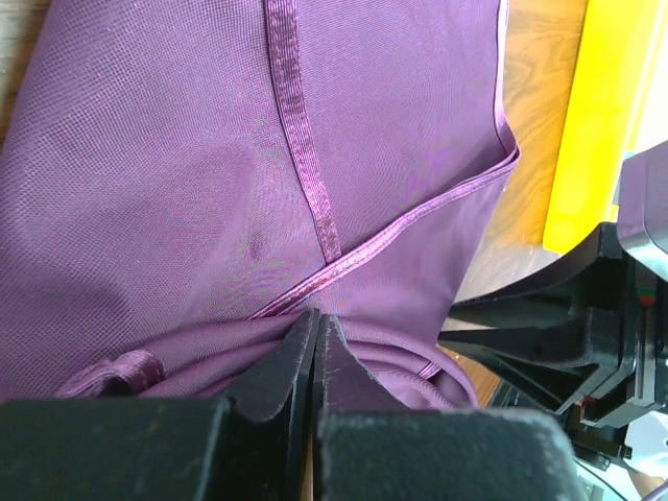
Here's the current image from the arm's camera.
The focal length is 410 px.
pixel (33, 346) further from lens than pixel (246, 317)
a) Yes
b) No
b
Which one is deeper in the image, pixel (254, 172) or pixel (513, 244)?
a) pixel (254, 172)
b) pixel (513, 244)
b
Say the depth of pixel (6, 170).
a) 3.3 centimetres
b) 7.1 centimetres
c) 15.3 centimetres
b
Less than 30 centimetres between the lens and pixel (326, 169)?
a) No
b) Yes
b
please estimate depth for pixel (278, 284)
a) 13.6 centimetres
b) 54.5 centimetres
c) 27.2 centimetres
a
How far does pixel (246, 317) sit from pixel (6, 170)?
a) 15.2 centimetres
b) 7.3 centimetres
b
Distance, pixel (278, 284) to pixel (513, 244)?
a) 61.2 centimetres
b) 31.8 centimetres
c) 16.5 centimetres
b
